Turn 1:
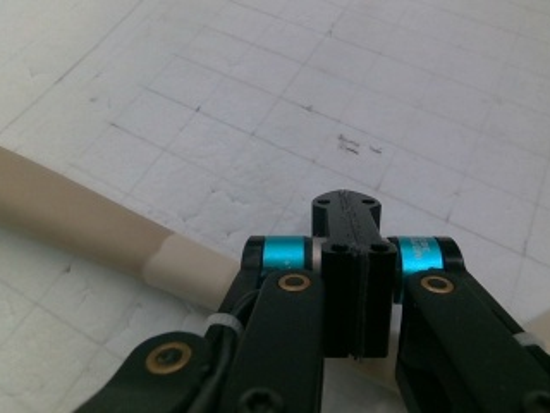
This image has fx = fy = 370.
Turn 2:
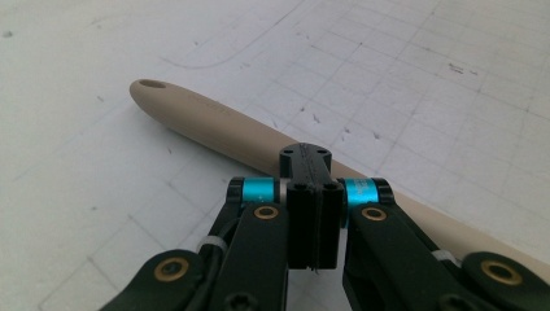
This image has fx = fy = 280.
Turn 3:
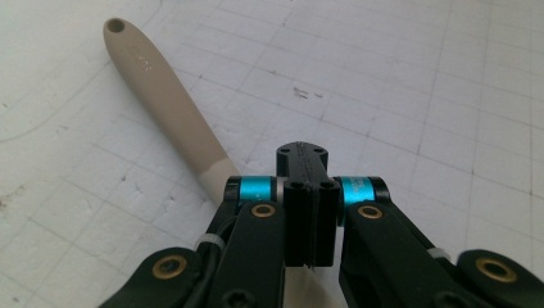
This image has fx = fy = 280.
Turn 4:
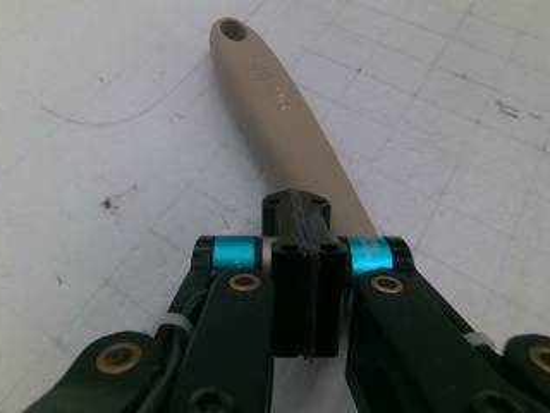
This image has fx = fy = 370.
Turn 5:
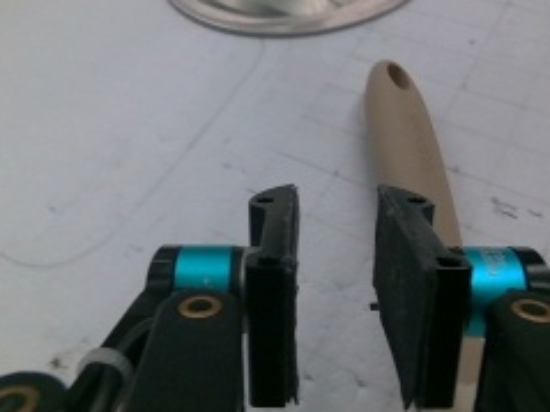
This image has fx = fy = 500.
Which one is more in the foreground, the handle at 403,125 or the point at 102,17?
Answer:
handle at 403,125
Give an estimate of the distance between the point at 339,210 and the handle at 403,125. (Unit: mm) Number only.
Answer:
36
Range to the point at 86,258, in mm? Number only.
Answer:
170
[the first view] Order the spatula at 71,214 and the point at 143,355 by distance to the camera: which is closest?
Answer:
point at 143,355
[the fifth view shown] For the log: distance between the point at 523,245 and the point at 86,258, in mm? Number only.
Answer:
142
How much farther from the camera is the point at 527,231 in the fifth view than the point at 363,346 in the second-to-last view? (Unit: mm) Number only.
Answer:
88
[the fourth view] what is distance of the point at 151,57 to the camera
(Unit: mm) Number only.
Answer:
152
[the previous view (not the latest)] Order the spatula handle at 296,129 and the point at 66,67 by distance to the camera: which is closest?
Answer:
spatula handle at 296,129
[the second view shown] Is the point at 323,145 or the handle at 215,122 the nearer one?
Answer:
handle at 215,122
